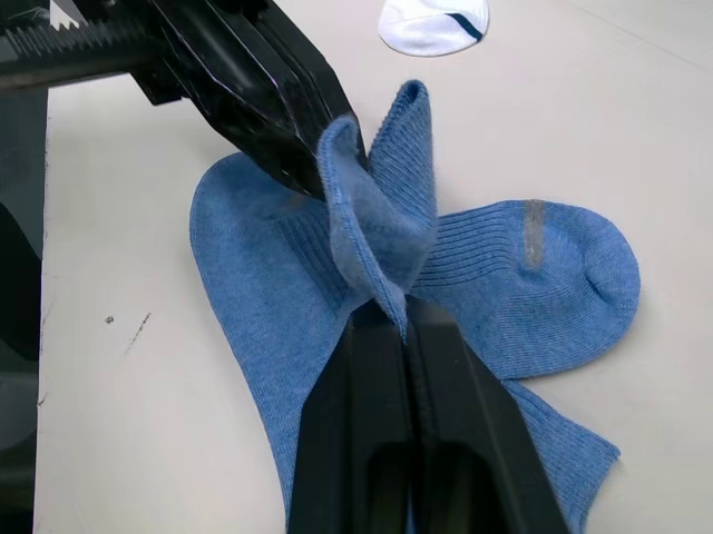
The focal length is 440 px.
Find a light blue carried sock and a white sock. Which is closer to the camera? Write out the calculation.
Light blue carried sock: at (283, 300), depth ≈ 17.3 cm
White sock: at (414, 27), depth ≈ 31.5 cm
Compare the depths: 17.3 < 31.5
Answer: light blue carried sock
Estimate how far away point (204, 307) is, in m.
0.185
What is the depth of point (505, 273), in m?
0.169
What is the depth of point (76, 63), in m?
0.116
